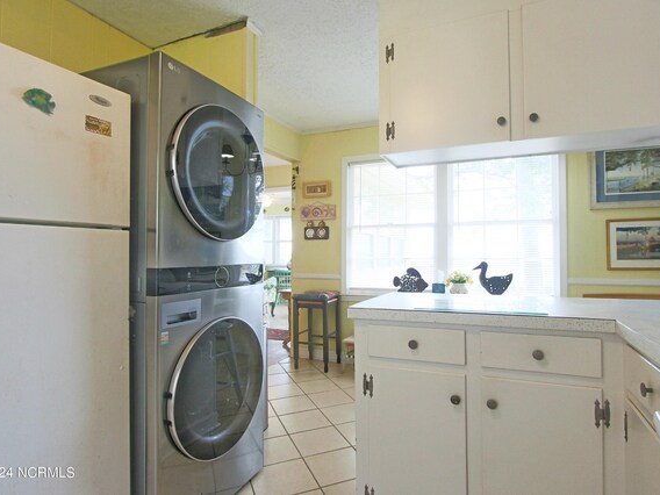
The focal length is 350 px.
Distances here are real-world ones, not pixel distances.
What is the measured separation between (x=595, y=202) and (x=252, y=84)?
3.13 meters

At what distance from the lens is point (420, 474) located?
137 centimetres

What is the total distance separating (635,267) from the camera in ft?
9.85

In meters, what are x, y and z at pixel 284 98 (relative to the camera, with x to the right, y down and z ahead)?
(-0.43, -1.42, 3.37)

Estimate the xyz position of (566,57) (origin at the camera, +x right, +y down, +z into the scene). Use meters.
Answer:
(0.96, -0.77, 1.39)

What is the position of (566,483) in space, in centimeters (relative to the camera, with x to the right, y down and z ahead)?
(82, 81, 118)

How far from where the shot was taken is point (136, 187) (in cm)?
138

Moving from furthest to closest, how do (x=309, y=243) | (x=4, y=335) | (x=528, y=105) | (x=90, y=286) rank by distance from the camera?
1. (x=309, y=243)
2. (x=528, y=105)
3. (x=90, y=286)
4. (x=4, y=335)

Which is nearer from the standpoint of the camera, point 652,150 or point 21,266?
point 21,266

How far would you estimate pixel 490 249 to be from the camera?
356cm

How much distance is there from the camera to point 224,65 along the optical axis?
7.41 ft

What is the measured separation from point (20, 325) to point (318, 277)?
3285 millimetres

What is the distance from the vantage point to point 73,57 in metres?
1.98

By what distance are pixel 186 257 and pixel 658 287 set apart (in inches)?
147

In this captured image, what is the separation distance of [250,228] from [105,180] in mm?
661

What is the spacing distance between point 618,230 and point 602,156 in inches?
27.3

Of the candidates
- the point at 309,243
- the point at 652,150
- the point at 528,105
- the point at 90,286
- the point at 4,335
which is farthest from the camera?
the point at 309,243

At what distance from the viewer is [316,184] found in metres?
4.25

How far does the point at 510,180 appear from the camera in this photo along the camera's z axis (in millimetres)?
3499

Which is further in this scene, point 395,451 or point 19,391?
point 395,451

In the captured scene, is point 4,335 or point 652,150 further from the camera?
point 652,150

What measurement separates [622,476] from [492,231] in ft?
8.85

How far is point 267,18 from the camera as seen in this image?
7.13 feet
